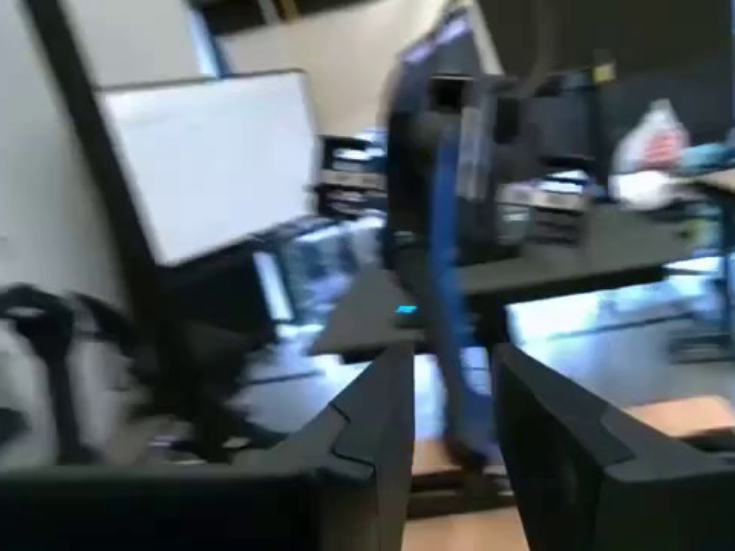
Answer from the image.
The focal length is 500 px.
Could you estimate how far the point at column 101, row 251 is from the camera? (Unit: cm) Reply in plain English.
The camera sees the point at column 101, row 251 at a depth of 302.0 centimeters.
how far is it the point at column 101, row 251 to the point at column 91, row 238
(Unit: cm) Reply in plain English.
The direct distance between the point at column 101, row 251 and the point at column 91, row 238 works out to 10.0 centimeters.
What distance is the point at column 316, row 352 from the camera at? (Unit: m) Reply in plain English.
The distance between the lens and the point at column 316, row 352 is 1.037 meters.
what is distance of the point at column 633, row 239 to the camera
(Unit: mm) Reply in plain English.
The z-distance from the camera to the point at column 633, row 239 is 984 millimeters.
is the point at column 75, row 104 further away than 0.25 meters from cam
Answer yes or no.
yes
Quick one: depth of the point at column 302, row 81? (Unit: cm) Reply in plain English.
The depth of the point at column 302, row 81 is 325.3 centimeters.
